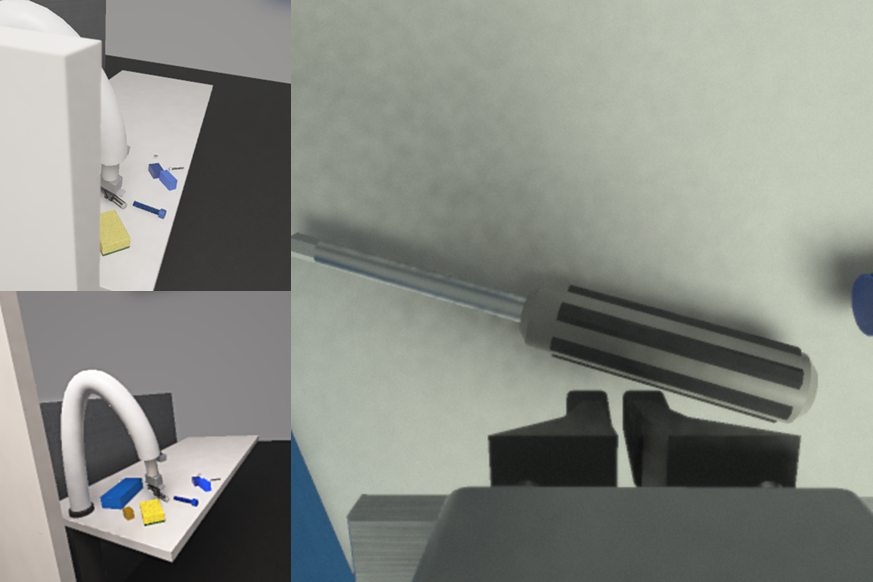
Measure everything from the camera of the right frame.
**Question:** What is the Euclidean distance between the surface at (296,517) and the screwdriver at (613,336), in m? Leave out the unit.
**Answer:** 0.112

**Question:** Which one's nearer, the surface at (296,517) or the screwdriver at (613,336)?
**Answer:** screwdriver at (613,336)

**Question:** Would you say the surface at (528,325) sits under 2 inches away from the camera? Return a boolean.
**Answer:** False

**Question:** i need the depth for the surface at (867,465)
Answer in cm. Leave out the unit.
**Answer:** 13.3

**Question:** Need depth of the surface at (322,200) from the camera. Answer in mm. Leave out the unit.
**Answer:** 151

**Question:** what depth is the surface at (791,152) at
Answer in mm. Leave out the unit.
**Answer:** 133

